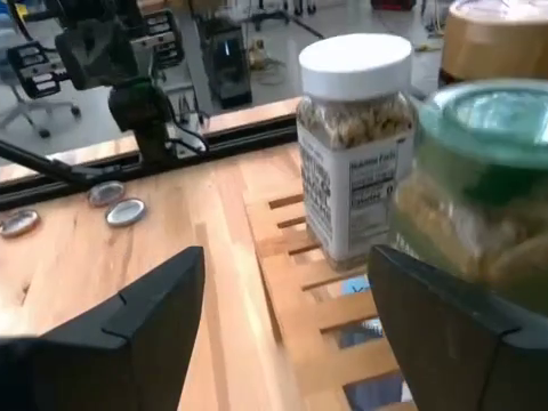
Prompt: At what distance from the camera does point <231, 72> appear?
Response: 102.2 inches

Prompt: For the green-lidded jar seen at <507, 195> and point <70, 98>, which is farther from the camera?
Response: point <70, 98>

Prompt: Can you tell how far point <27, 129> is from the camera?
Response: 107.8 inches

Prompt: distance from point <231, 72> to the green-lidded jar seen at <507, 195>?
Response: 106.2 inches

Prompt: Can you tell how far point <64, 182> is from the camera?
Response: 23.8 inches

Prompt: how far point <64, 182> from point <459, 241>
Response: 25.5 inches

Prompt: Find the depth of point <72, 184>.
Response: 24.0 inches

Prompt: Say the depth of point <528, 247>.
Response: 3.8 inches

